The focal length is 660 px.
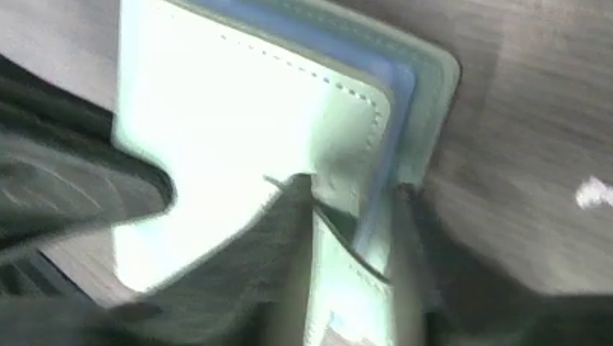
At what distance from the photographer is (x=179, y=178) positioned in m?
0.180

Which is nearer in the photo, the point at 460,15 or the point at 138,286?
the point at 460,15

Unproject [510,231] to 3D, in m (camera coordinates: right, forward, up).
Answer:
(0.048, 0.151, -0.014)

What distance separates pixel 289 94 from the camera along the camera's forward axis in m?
0.148

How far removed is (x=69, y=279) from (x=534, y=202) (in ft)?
1.097

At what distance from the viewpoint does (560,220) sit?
0.459 feet

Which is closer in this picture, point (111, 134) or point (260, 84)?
point (260, 84)

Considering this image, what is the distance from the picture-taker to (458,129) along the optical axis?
15.1cm

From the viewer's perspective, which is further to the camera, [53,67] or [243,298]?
[53,67]

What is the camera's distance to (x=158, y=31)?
15.0cm

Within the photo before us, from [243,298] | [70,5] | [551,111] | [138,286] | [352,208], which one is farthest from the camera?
[70,5]

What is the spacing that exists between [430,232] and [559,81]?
1.81 inches

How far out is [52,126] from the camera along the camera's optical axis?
17.6cm

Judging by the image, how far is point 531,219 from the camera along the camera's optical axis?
0.477 feet

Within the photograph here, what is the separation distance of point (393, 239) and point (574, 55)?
0.180 feet

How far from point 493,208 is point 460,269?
6.4cm

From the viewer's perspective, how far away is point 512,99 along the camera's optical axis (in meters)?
0.137

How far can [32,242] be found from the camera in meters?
0.189

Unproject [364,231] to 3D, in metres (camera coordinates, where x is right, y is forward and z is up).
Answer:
(0.015, 0.163, -0.014)

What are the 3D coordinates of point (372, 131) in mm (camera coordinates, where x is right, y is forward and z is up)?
(15, 145, 9)

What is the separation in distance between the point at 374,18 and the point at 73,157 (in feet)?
0.278

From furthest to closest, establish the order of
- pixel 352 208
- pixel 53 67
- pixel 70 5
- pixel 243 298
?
pixel 53 67, pixel 70 5, pixel 352 208, pixel 243 298

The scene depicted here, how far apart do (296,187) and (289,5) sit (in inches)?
1.76
